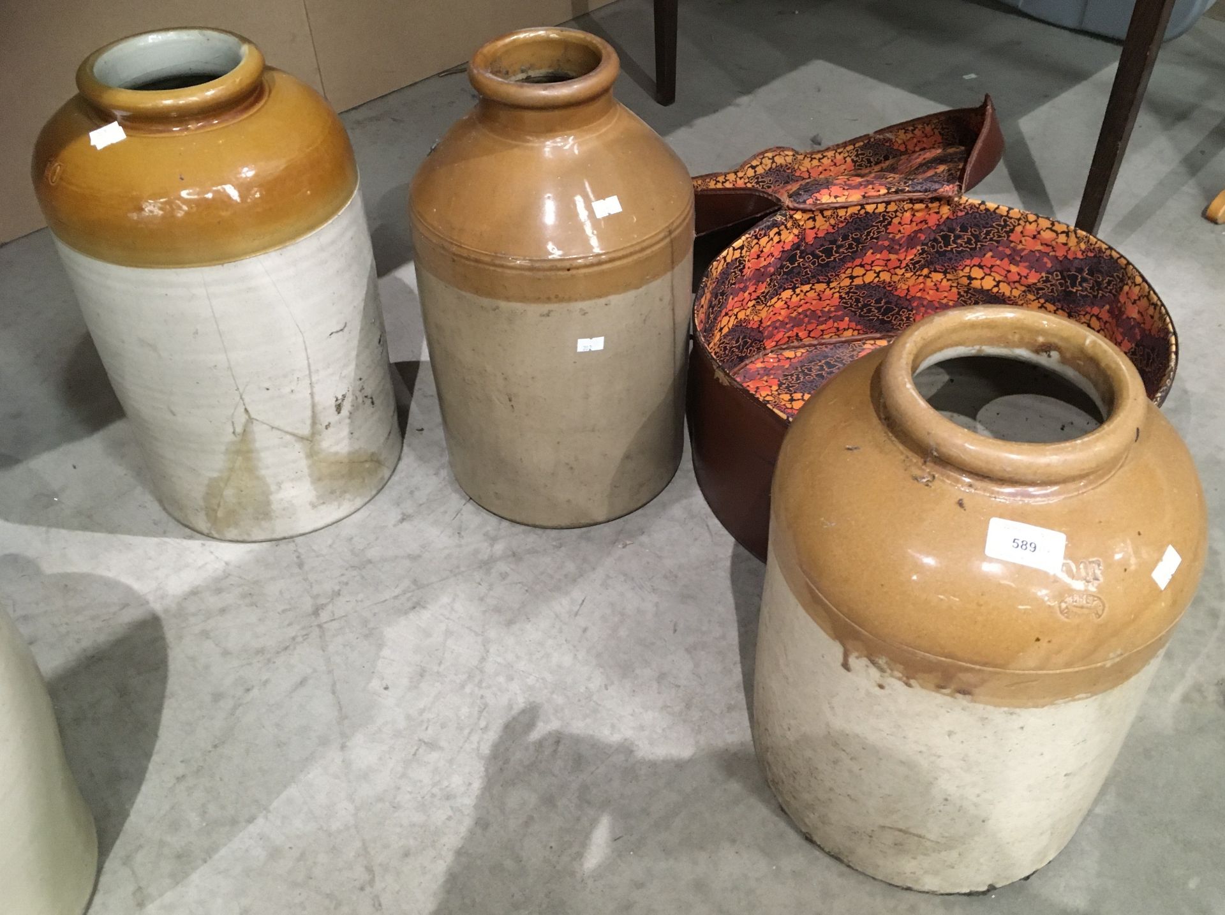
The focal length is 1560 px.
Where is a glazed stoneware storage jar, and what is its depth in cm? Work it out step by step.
Location: (965, 605)
Endpoints: (886, 880), (1047, 316)
Size in the image = sqrt((1047 - 886)^2 + (880 - 316)^2) = 587 px
Real size ≈ 37.0 cm
Depth = focal length * real size / size in the image = 1560 * 37.0 / 587 = 98.3 cm
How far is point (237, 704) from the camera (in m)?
1.322
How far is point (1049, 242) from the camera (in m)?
1.536
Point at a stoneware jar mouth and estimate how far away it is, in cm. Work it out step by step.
Location: (1024, 347)
Endpoints: (882, 371), (1144, 413)
Size in the image = sqrt((1144 - 882)^2 + (413 - 371)^2) = 265 px
Real size ≈ 16.5 cm
Depth = focal length * real size / size in the image = 1560 * 16.5 / 265 = 97.1 cm
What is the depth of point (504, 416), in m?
1.365
